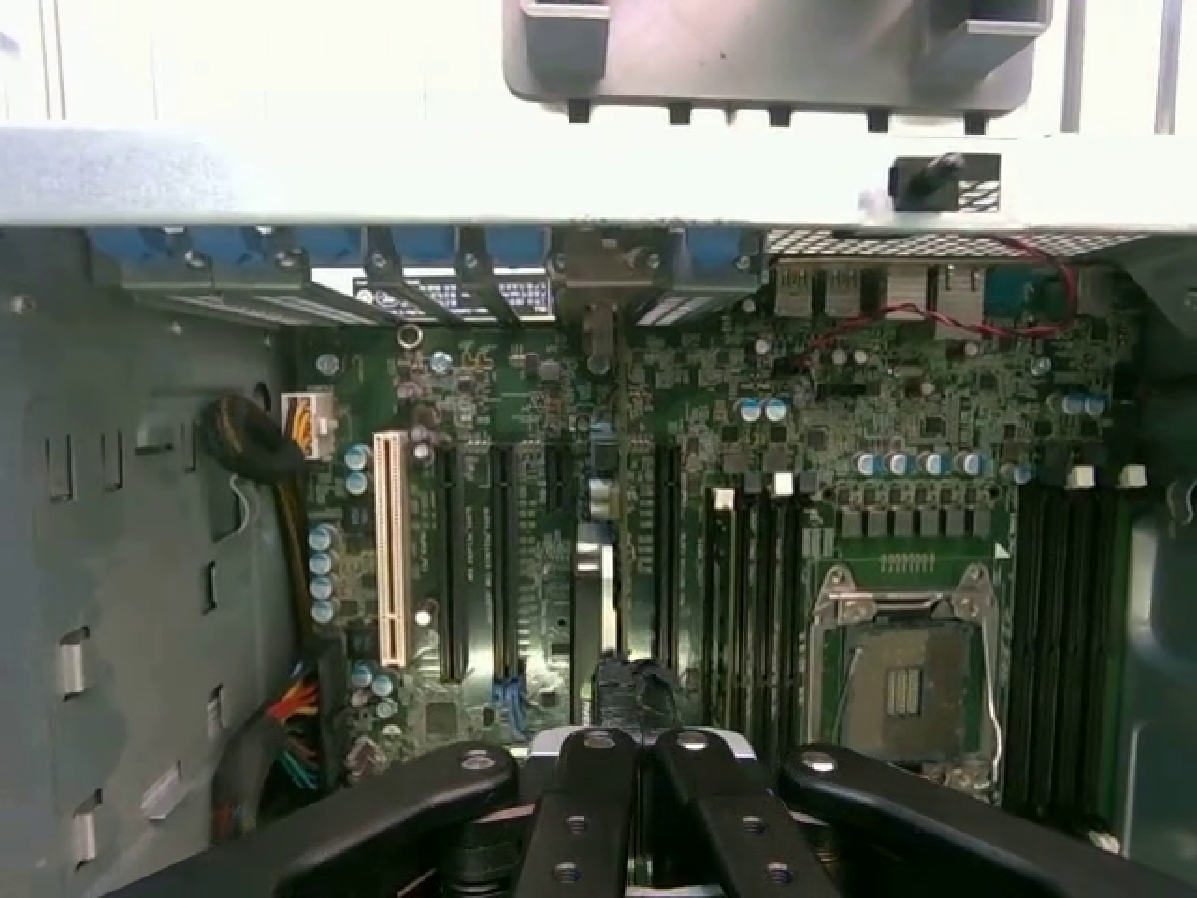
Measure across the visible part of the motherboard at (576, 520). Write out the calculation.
Real span ~ 27.5 cm
Endpoints: (307, 513), (1018, 534)
Span in pixels = sqrt((1018 - 307)**2 + (534 - 513)**2) = 711 px
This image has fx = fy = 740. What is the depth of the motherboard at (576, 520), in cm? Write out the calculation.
Depth = focal length * real span / span in pixels = 740 * 27.5 / 711 = 28.6 cm
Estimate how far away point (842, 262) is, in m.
0.245
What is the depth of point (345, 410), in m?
0.273
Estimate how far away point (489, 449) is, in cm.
27.4
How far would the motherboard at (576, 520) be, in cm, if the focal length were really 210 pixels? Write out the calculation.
Depth = focal length * real span / span in pixels = 210 * 27.5 / 711 = 8.1 cm
